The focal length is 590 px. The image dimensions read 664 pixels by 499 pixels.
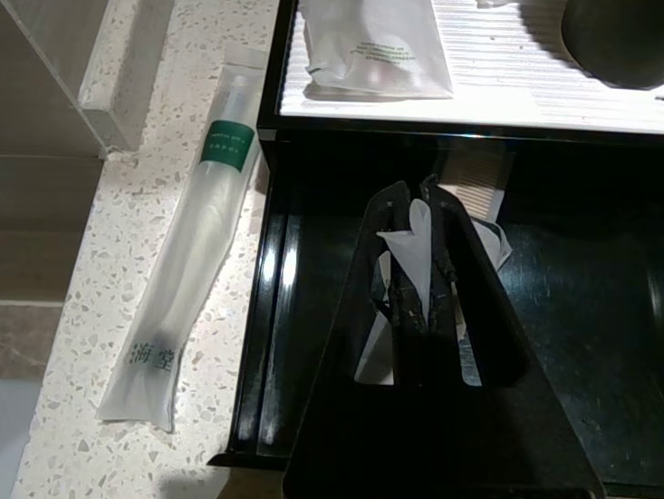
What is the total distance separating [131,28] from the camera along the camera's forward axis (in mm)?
326

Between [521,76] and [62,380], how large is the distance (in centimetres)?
25.7

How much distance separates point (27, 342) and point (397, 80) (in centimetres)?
47.3

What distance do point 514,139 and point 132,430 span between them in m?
0.214

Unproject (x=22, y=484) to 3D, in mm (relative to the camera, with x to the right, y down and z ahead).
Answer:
(-135, 102, 266)

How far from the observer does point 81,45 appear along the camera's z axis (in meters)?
0.298

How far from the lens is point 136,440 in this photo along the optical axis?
0.889 feet

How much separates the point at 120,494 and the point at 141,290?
0.094 metres

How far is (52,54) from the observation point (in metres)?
0.272

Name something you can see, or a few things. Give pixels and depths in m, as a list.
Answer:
- low black rectangular box [599, 334]: 0.264 m
- green label [228, 144]: 0.317 m

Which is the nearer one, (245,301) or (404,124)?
(404,124)

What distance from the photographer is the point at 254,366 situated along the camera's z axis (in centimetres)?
25.1

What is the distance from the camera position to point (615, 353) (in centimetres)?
26.0

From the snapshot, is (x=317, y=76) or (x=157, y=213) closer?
(x=317, y=76)

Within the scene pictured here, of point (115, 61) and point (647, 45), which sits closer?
point (647, 45)

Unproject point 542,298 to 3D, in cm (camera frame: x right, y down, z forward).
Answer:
(9.9, 2.3, 27.2)

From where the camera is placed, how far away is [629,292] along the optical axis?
270mm

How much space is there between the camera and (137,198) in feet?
1.067
